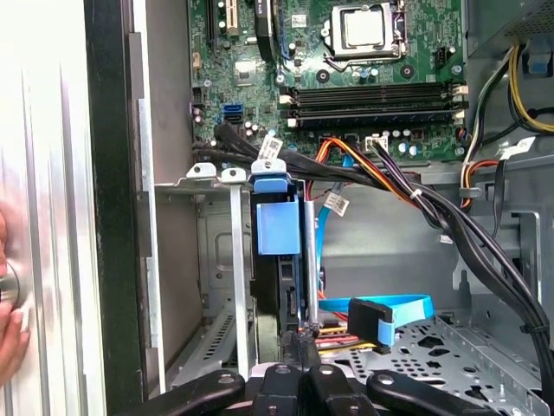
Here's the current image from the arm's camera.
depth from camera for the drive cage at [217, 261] 12.9 inches
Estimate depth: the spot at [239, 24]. 12.0 inches
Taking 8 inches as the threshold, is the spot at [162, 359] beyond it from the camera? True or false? false
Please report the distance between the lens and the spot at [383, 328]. 4.6 inches
